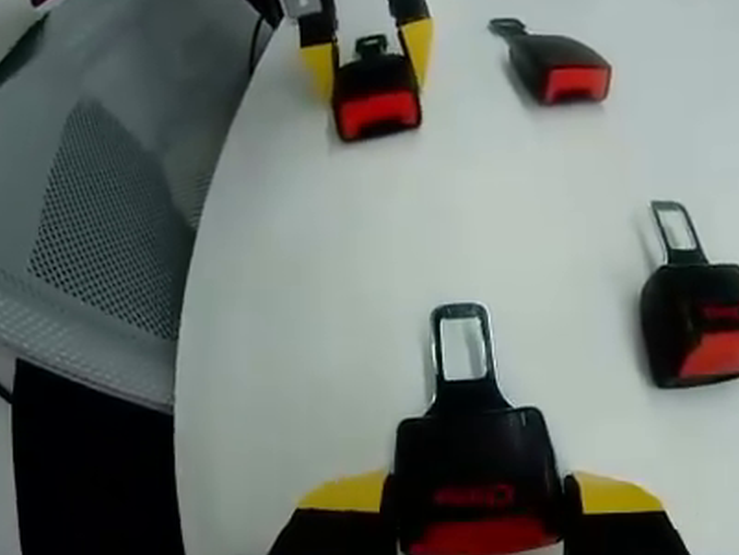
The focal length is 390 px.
> If I drew a straight line from the spot at (520, 432) to the spot at (712, 141), how long would it be (centimetres)? No need to be exact. Answer in a sentence.
Taking depth into account, the spot at (520, 432) and the spot at (712, 141) are 27 centimeters apart.
> From where this photo was taken, how far away is the spot at (175, 471) (centimetres)? No need to be exact. Answer in a sentence.
Measured from the camera, the spot at (175, 471) is 15 centimeters away.
> Which has the larger depth value, the spot at (520, 432) or the spot at (380, 327)? Answer in a sentence.
Comparing how far the spot at (520, 432) and the spot at (380, 327) are from the camera, the farther is the spot at (380, 327).
> What's the distance from my viewpoint to the spot at (422, 295) (centimetres)? No need to be exact. Answer in a sentence.
Measured from the camera, the spot at (422, 295) is 17 centimeters away.
